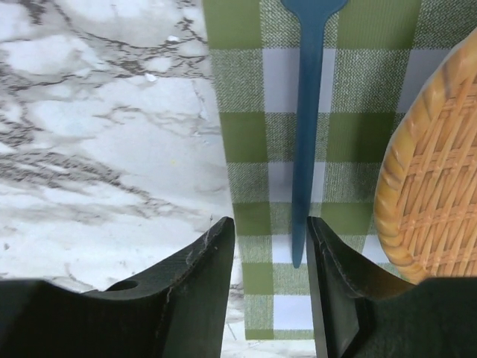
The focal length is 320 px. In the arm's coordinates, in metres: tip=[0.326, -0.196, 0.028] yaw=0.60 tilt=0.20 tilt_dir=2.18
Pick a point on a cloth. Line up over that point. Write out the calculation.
Cloth: pixel (390, 39)
Spot straight below the gripper: (272, 209)
Offset right in the image: about 0.040 m
Offset up in the image: about 0.079 m
Image right, in the arm's axes = (cos(yaw), sin(yaw)) = (cos(0.60), sin(0.60)) = (0.825, 0.565)
Image up, in the arm's axes = (-sin(yaw), cos(yaw)) = (-0.565, 0.825)
Move = offset right * image right + offset up * image up = 0.040 * (0.825, 0.565) + 0.079 * (-0.565, 0.825) = (-0.012, 0.088) m
Goal = tip + move = (0.326, -0.196) + (-0.012, 0.088) = (0.314, -0.108) m
Distance to move = sqrt((-0.012)^2 + 0.088^2) = 0.089 m
Already lined up (within 0.02 m)? 0.089 >= 0.02, so no
